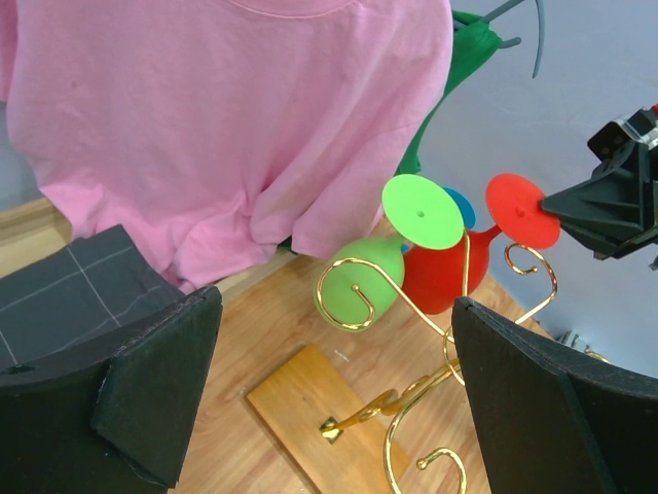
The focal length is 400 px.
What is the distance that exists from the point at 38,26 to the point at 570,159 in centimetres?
73.3

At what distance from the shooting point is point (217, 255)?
0.555 m

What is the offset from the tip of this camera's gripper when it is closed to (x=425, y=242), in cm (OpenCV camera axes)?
(7.0, -2.5, 16.1)

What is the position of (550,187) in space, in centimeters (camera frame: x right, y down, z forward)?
(38.7, -11.3, 71.7)

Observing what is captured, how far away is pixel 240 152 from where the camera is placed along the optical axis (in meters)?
0.462

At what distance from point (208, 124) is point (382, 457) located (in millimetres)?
467

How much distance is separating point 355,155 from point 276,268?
28.4 cm

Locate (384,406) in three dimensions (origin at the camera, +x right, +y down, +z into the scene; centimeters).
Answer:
(4.5, 14.3, 37.0)

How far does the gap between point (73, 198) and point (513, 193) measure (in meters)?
0.527

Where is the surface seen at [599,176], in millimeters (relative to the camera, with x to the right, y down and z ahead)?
(240, -67, 361)

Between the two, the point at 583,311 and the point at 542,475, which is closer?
the point at 542,475

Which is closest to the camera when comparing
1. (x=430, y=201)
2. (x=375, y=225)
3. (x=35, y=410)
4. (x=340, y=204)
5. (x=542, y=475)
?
(x=35, y=410)

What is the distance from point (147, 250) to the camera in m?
0.555

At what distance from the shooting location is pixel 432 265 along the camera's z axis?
0.418 meters

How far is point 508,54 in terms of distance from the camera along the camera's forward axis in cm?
65.8

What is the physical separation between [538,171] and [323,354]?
1.636 ft

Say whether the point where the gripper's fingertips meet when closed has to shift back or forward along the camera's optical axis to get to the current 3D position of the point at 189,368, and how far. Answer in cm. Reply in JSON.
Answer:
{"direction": "back", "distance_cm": 2.8}

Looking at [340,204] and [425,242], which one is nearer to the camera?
[425,242]

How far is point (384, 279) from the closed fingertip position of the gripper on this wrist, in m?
0.234

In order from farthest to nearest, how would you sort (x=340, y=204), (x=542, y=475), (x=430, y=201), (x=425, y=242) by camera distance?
(x=340, y=204)
(x=430, y=201)
(x=425, y=242)
(x=542, y=475)

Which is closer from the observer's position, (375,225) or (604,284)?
(375,225)

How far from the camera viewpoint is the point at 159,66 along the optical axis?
14.51 inches

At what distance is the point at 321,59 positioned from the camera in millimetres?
337

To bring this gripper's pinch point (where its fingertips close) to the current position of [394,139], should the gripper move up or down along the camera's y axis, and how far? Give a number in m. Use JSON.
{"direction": "up", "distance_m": 0.121}

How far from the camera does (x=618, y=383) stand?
0.234ft

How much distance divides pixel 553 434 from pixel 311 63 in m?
0.335

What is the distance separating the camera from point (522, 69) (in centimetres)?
65.6
